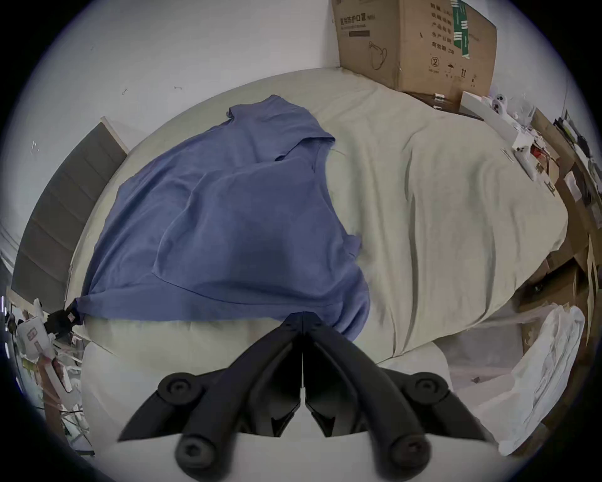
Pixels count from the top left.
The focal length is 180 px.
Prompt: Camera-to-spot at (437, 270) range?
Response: 14.0 cm.

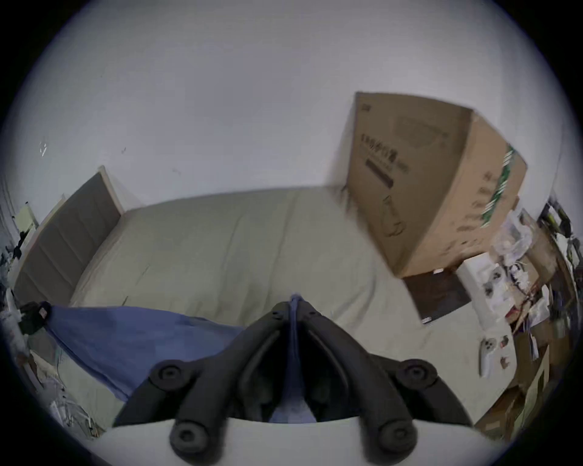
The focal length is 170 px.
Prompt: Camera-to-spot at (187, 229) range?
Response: 65.4 cm.

